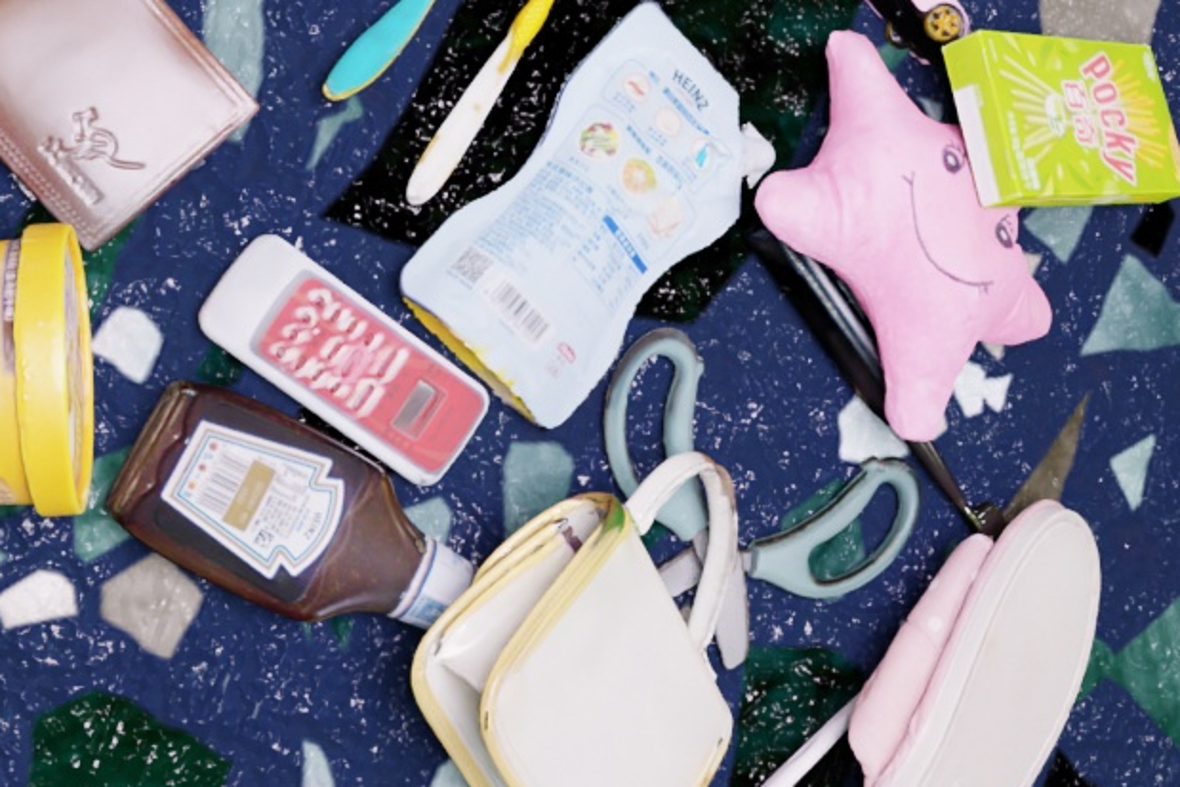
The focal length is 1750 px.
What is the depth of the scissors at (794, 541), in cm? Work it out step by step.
Edges: (662, 327), (836, 600)
True size across the view ≈ 16.0 cm
Size in pixels = √((836 − 662)² + (600 − 327)²) = 324 px
Distance from the camera = focal length × true size ÷ size in pixels = 1750 × 16.0 ÷ 324 = 86.4 cm
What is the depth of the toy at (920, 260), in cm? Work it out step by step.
Edges: (832, 36), (1026, 344)
True size across the view ≈ 18.2 cm
Size in pixels = √((1026 − 832)² + (344 − 36)²) = 364 px
Distance from the camera = focal length × true size ÷ size in pixels = 1750 × 18.2 ÷ 364 = 87.5 cm
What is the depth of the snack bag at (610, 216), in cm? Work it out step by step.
Edges: (720, 74), (465, 364)
True size across the view ≈ 18.5 cm
Size in pixels = √((720 − 465)² + (364 − 74)²) = 386 px
Distance from the camera = focal length × true size ÷ size in pixels = 1750 × 18.5 ÷ 386 = 83.9 cm
